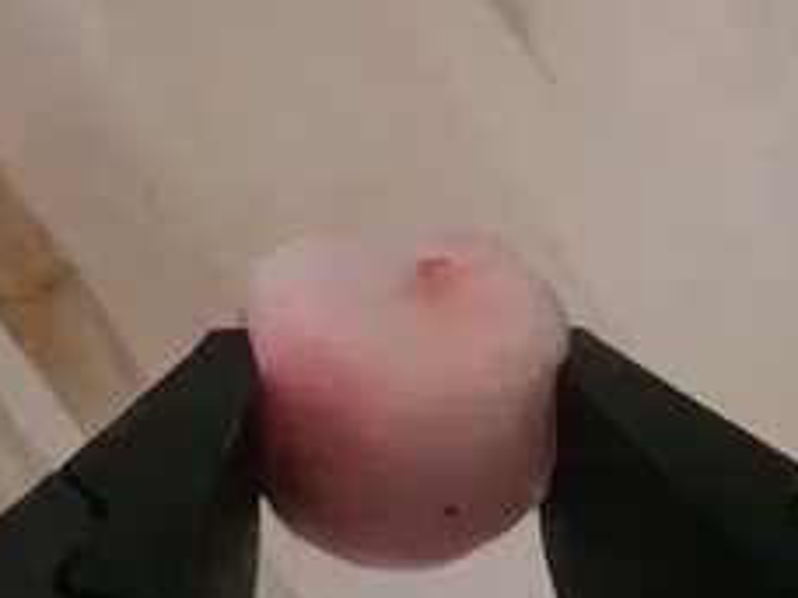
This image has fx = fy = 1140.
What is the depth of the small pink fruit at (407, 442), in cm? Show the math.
Real size ≈ 2.9 cm
Edge pixels: (407, 246), (407, 568)
Size in the image = 568 - 246 = 322 px
Distance from the camera = focal length * real size / size in the image = 1140 * 2.9 / 322 = 10.3 cm
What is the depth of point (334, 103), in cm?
21.4
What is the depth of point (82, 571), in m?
0.06
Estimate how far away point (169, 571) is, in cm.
6.3
